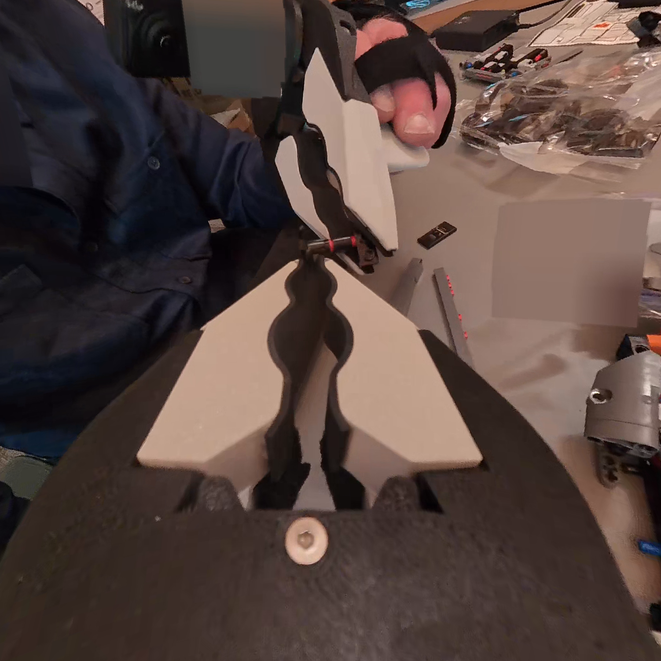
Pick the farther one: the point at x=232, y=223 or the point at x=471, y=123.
The point at x=232, y=223
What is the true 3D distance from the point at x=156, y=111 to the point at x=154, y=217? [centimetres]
11.7 cm
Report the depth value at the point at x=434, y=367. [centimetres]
8.6 cm
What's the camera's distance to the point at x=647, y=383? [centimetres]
17.0 cm
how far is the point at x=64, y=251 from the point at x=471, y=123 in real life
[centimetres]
41.6 cm
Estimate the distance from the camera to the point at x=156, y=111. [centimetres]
35.4 cm
